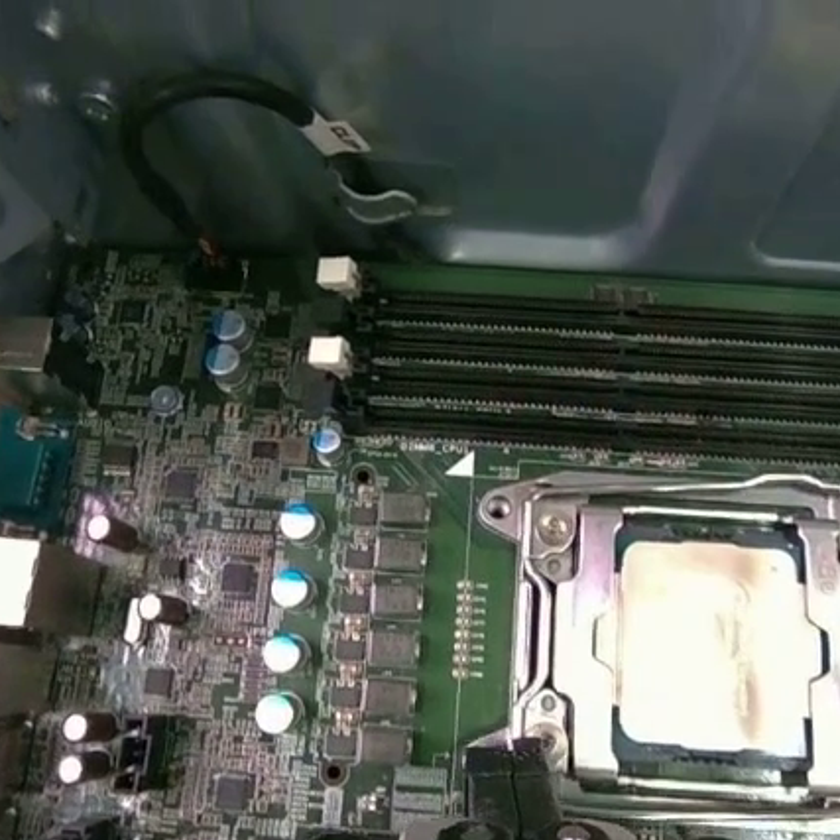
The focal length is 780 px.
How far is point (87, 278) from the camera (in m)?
0.197
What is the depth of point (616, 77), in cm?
14.1
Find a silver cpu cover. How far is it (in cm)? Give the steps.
Position in the image: (705, 673)
Endpoints: (711, 482), (711, 821)
Size in the image = 821 − 482 = 339 px
Real size ≈ 7.3 cm
Depth = focal length × real size ÷ size in the image = 780 × 7.3 ÷ 339 = 16.8 cm
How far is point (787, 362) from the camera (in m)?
0.188
